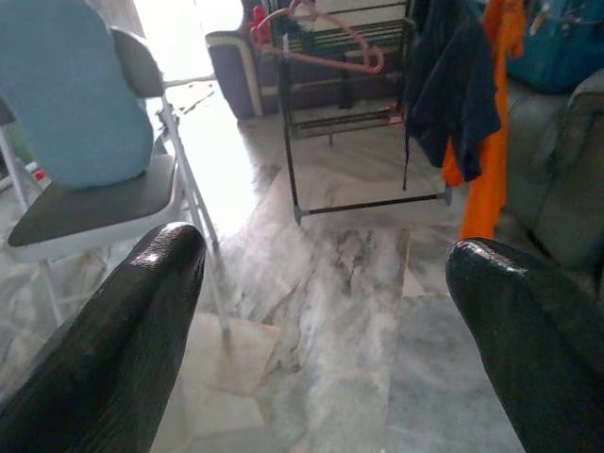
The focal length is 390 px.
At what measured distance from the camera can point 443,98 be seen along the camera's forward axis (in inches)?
30.67

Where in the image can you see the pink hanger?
(329, 49)

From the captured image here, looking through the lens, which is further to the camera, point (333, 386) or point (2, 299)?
point (2, 299)

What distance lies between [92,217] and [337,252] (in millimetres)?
707

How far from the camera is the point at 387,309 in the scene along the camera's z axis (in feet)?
3.410

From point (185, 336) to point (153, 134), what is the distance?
3.213 feet

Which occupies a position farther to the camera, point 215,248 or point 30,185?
point 215,248

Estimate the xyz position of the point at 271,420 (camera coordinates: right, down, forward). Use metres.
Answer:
(-0.077, 0.426, 0.842)

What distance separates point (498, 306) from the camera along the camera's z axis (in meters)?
0.080

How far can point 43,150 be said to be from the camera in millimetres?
890

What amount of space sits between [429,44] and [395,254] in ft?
2.121

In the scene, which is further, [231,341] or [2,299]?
[2,299]

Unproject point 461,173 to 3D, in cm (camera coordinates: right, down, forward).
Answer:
(31.9, -10.9, 79.4)

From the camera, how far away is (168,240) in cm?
8.6

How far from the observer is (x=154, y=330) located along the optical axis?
6.9 cm

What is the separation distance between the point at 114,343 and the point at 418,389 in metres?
0.910

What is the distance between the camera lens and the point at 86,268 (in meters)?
1.307

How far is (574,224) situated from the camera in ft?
3.082
